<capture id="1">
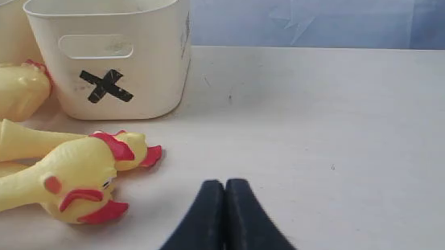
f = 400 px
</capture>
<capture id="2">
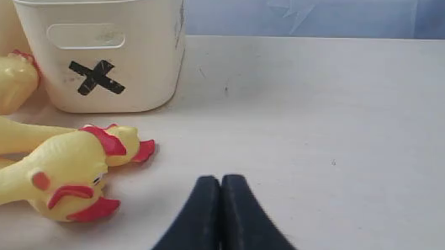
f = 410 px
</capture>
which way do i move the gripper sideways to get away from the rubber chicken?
right
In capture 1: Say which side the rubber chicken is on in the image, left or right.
left
